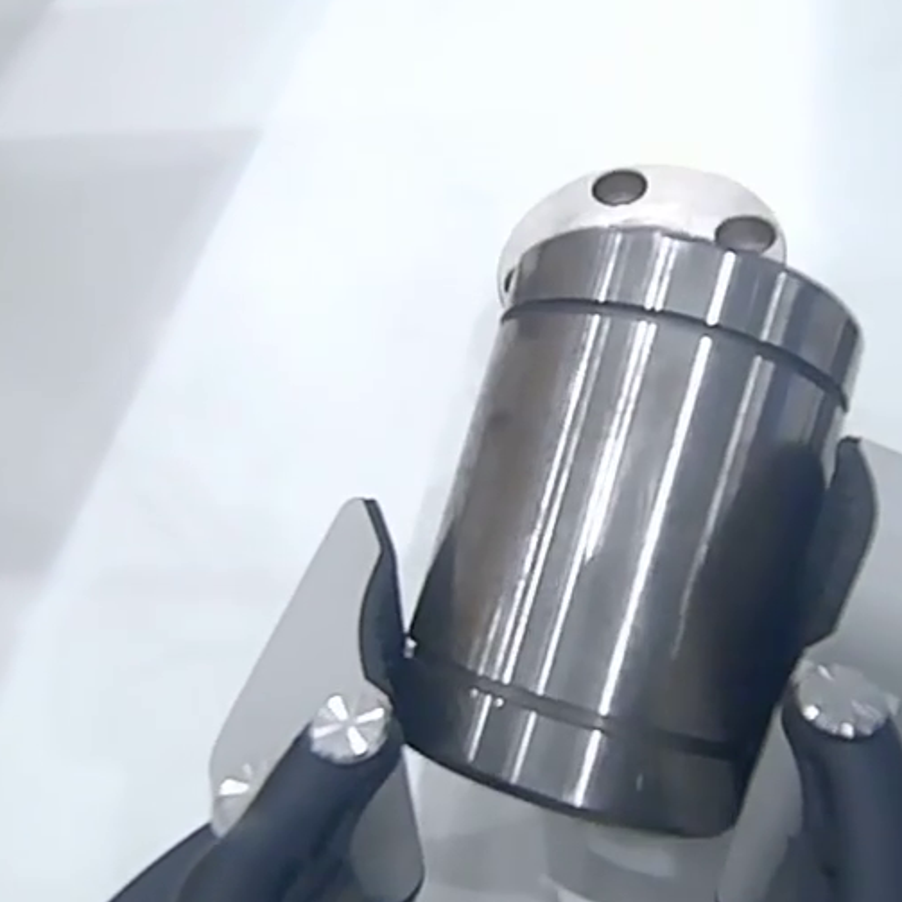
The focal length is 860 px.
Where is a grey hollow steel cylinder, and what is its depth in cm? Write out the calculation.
Position in the image: (607, 619)
Edge pixels: (554, 808), (721, 246)
Span in pixels = √((721 − 554)² + (808 − 246)²) = 586 px
Real span ≈ 7.2 cm
Distance from the camera = focal length × real span / span in pixels = 860 × 7.2 / 586 = 10.6 cm
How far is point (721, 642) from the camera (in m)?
0.105
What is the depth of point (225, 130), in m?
0.256
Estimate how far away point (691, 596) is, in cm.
10.5
